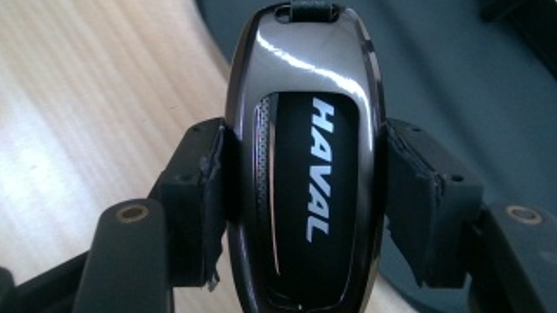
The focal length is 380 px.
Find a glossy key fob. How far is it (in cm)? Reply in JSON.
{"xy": [303, 159], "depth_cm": 8.8}
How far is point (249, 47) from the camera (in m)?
0.091
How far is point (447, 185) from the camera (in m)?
0.070
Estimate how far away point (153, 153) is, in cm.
21.7
